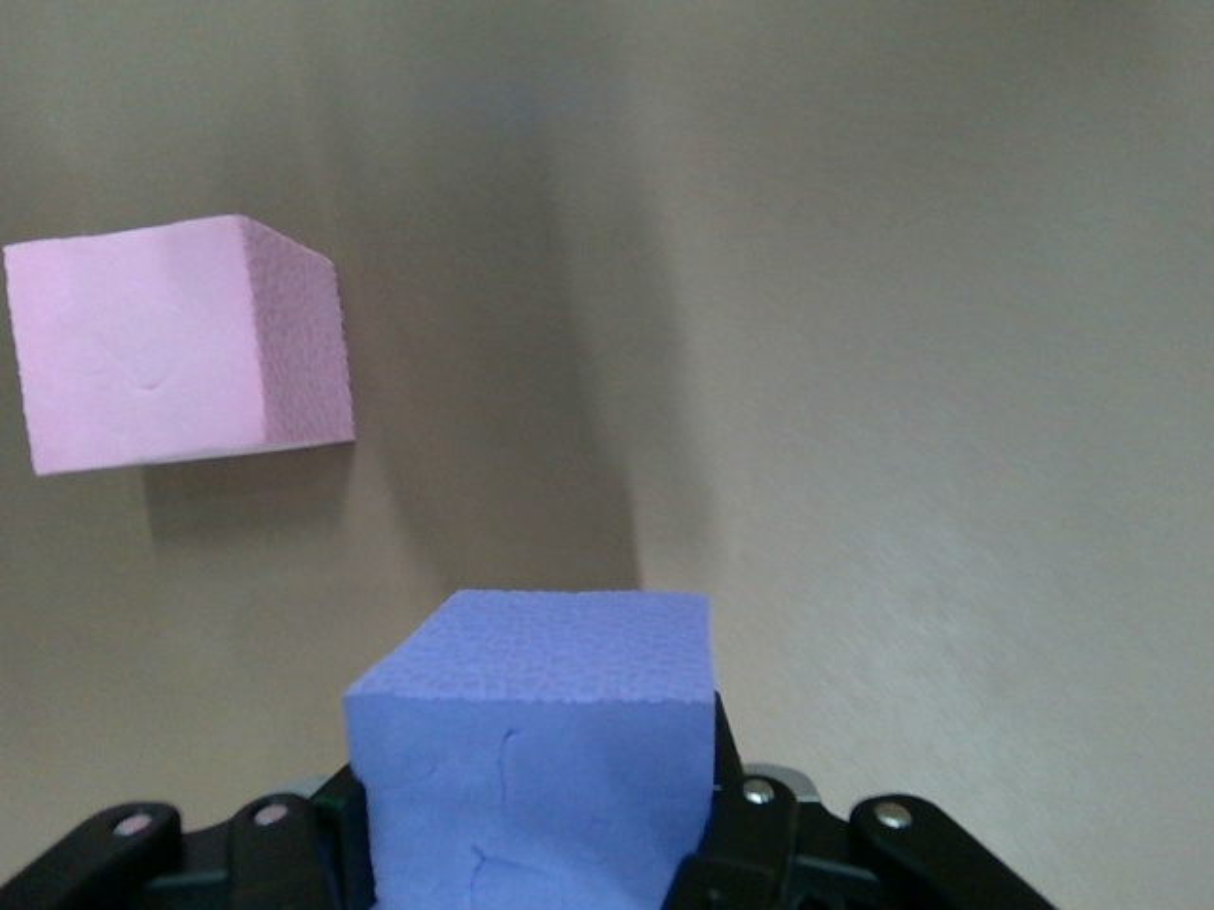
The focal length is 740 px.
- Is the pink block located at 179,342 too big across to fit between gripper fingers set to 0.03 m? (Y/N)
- Y
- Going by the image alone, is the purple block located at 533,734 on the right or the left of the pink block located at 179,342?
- Right
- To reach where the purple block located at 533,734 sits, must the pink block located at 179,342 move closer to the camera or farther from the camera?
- Closer
